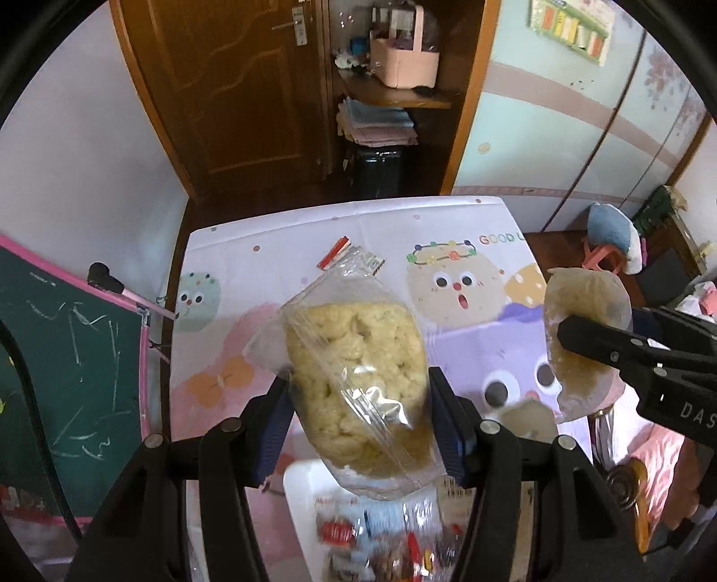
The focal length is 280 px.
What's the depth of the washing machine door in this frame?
I can't find the washing machine door in this picture.
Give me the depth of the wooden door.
The camera is 85 centimetres from the wooden door.
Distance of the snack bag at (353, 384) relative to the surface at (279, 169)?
It comes to 151 centimetres.
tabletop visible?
Yes
